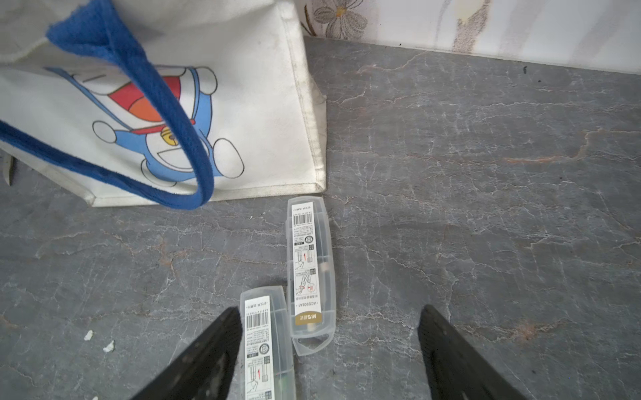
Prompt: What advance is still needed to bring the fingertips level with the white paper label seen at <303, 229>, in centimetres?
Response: 13.7 cm

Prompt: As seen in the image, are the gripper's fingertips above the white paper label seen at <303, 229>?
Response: no

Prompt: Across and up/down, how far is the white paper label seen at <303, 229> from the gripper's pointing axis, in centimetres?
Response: left: 2.4 cm, down: 5.1 cm

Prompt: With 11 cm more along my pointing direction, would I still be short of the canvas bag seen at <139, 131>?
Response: yes

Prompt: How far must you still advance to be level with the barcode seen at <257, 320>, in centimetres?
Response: 7.8 cm

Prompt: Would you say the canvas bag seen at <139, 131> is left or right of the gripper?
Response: left

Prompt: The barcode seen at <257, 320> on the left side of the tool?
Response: yes

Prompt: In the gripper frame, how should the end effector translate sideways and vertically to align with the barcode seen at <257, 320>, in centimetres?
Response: left: 6.6 cm, down: 10.7 cm

